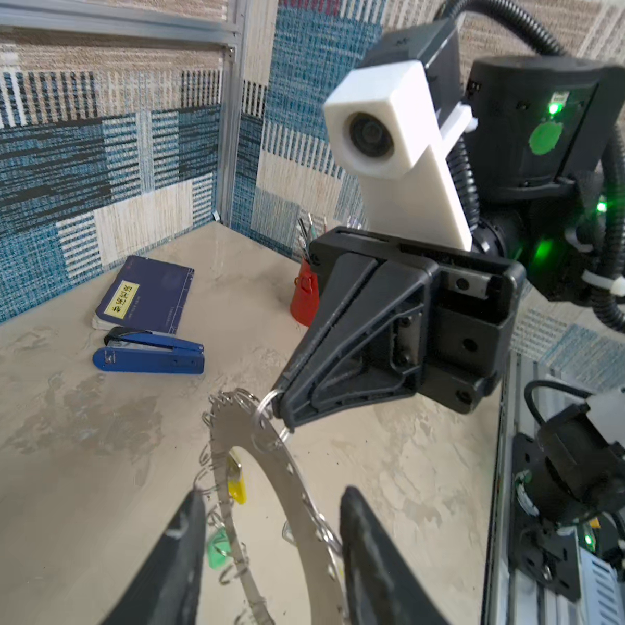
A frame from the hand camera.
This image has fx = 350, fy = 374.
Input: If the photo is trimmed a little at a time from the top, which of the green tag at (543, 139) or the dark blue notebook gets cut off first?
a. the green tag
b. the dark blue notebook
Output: a
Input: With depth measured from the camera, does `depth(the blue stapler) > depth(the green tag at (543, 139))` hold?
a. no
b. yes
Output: b
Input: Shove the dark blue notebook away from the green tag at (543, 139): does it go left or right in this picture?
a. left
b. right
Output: a
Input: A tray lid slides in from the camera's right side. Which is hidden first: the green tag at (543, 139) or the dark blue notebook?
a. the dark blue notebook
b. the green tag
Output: b
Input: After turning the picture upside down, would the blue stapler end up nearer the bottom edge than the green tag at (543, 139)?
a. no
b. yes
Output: a
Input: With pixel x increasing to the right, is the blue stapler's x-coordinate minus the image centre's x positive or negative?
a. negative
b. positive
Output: a
